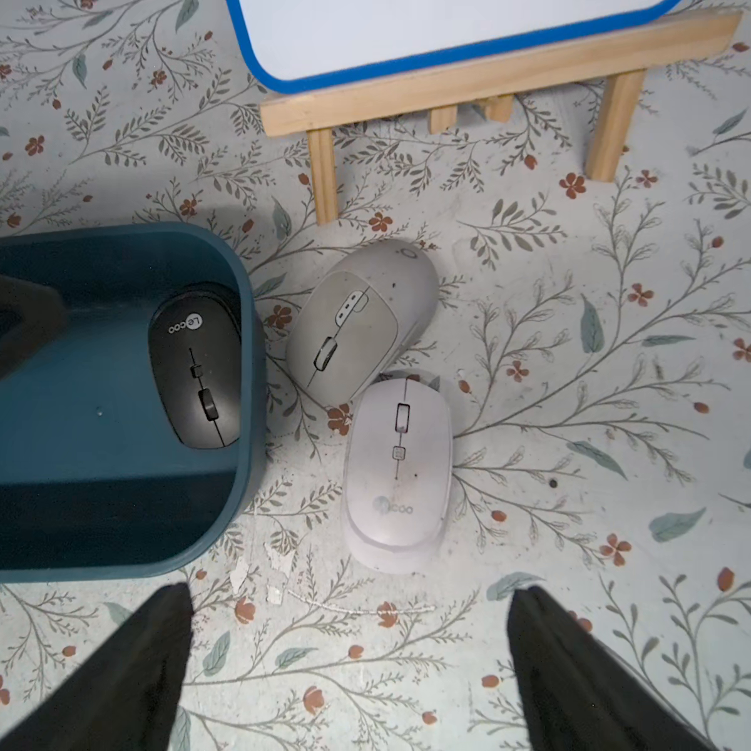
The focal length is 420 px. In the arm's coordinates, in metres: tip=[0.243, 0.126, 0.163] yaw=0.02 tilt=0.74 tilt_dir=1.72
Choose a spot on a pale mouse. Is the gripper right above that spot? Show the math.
Pale mouse: pixel (399, 442)
Going straight down, the gripper lands at: (384, 544)
Error right in the picture ≈ 0.009 m
Error up in the picture ≈ 0.049 m
Picture right, in the arm's axes = (cos(yaw), sin(yaw)) = (cos(0.02), sin(0.02)) = (1.000, 0.020)
Picture up, in the arm's axes = (-sin(yaw), cos(yaw)) = (-0.020, 1.000)
Move = error right × picture right + error up × picture up = 0.009 × (1.000, 0.020) + 0.049 × (-0.020, 1.000) = (0.008, 0.049) m
Goal = tip + move = (0.243, 0.126) + (0.008, 0.049) = (0.251, 0.175) m
Length of the move = √(0.008² + 0.049²) = 0.050 m
Lined up (within 0.02 m)? 0.050 ≥ 0.02, so no
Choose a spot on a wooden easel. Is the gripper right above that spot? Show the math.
Wooden easel: pixel (691, 35)
Going straight down, the gripper lands at: (384, 544)
Error right in the picture ≈ 0.145 m
Error up in the picture ≈ 0.212 m
Picture right, in the arm's axes = (cos(yaw), sin(yaw)) = (cos(0.02), sin(0.02)) = (1.000, 0.020)
Picture up, in the arm's axes = (-sin(yaw), cos(yaw)) = (-0.020, 1.000)
Move = error right × picture right + error up × picture up = 0.145 × (1.000, 0.020) + 0.212 × (-0.020, 1.000) = (0.141, 0.215) m
Goal = tip + move = (0.243, 0.126) + (0.141, 0.215) = (0.384, 0.341) m
Length of the move = √(0.141² + 0.215²) = 0.257 m
Lined up (within 0.02 m)? 0.257 ≥ 0.02, so no
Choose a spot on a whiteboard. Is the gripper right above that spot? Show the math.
Whiteboard: pixel (311, 42)
Going straight down, the gripper lands at: (384, 544)
Error right in the picture ≈ -0.028 m
Error up in the picture ≈ 0.215 m
Picture right, in the arm's axes = (cos(yaw), sin(yaw)) = (cos(0.02), sin(0.02)) = (1.000, 0.020)
Picture up, in the arm's axes = (-sin(yaw), cos(yaw)) = (-0.020, 1.000)
Move = error right × picture right + error up × picture up = -0.028 × (1.000, 0.020) + 0.215 × (-0.020, 1.000) = (-0.032, 0.214) m
Goal = tip + move = (0.243, 0.126) + (-0.032, 0.214) = (0.211, 0.340) m
Length of the move = √((-0.032)² + 0.214²) = 0.216 m
Lined up (within 0.02 m)? 0.216 ≥ 0.02, so no
